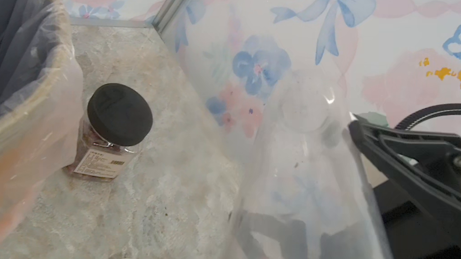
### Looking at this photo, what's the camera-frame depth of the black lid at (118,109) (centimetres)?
Close to 39.4 cm.

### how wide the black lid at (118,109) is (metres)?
Something like 0.082 m.

